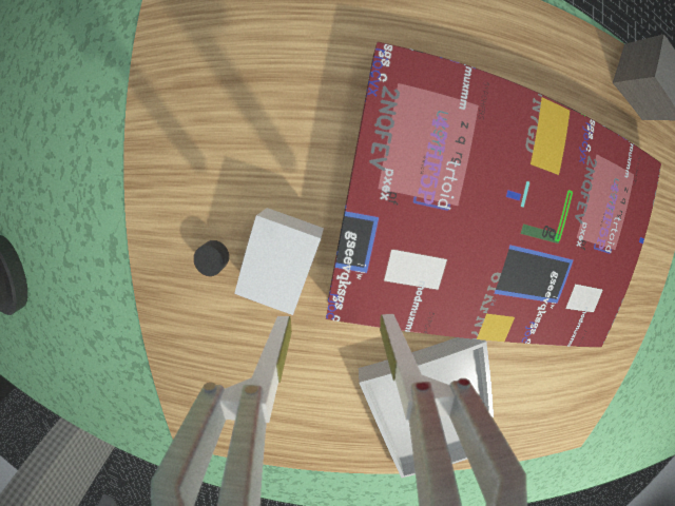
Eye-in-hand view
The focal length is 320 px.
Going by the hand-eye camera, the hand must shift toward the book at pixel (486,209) up.
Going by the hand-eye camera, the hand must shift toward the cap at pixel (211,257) up.
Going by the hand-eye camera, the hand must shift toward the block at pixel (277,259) up.
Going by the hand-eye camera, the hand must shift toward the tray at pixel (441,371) down.
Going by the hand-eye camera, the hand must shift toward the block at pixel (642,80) up.
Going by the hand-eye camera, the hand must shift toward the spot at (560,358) down.
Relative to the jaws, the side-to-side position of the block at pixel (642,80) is 219 millimetres to the right.
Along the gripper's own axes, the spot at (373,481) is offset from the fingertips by 42 millimetres to the right, 245 millimetres down and 66 millimetres forward.
